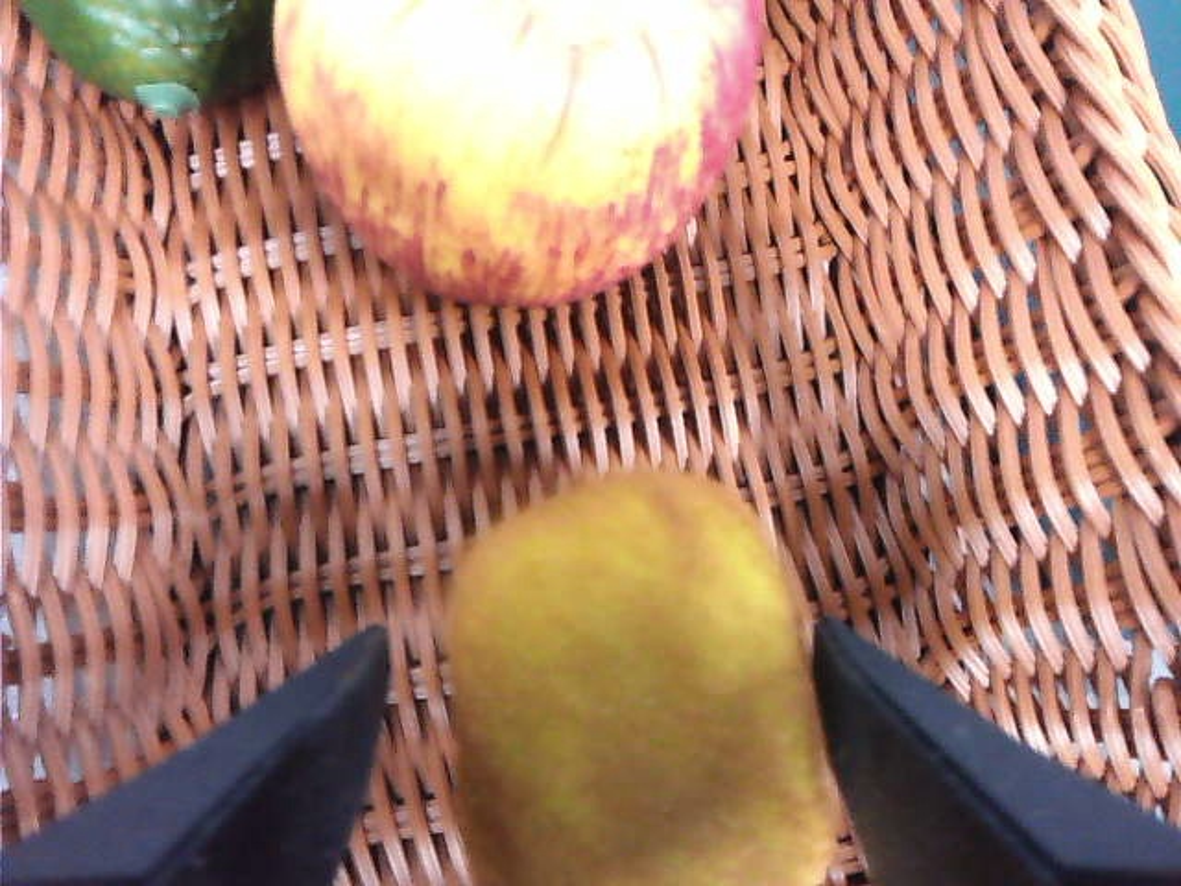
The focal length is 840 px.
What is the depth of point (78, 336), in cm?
14.1
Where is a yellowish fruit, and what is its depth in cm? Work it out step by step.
Pixel: (635, 683)
Opposite edges: (455, 697), (810, 670)
Size in pixels = √((810 - 455)² + (697 - 670)²) = 356 px
True size ≈ 4.8 cm
Depth = focal length · true size / size in pixels = 840 · 4.8 / 356 = 11.3 cm
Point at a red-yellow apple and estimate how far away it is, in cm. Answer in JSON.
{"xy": [517, 131], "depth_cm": 10.4}
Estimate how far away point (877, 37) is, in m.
0.156
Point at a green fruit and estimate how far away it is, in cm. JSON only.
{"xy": [148, 45], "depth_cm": 13.4}
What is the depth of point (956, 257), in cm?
14.4
